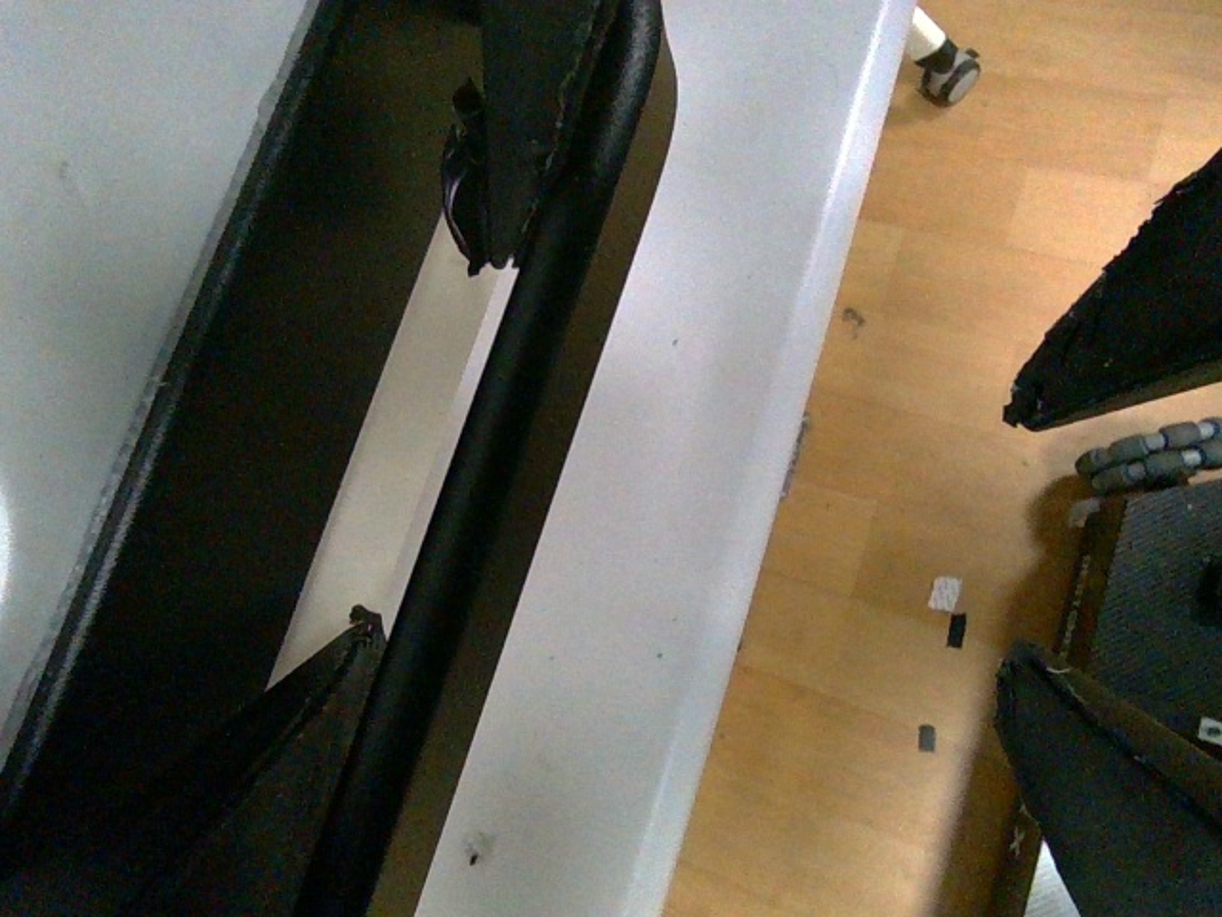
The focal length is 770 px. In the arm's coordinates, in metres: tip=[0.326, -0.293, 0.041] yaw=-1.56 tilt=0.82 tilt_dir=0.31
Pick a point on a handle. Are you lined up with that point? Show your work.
Handle: at (501, 449)
Where the gripper would land if lowered vertically: (825, 662)
Gap right in the picture ≈ -0.013 m
Gap up in the picture ≈ 0.017 m
Picture right, in the arm's axes = (cos(yaw), sin(yaw)) = (cos(-1.56), sin(-1.56)) = (0.011, -1.000)
Picture up, in the arm's axes = (-sin(yaw), cos(yaw)) = (1.000, 0.011)
Move = gap right × picture right + gap up × picture up = -0.013 × (0.011, -1.000) + 0.017 × (1.000, 0.011) = (0.017, 0.013) m
Goal = tip + move = (0.326, -0.293) + (0.017, 0.013) = (0.343, -0.280) m
Distance to move = √(0.017² + 0.013²) = 0.021 m
Lined up (within 0.02 m)? 0.021 ≥ 0.02, so no
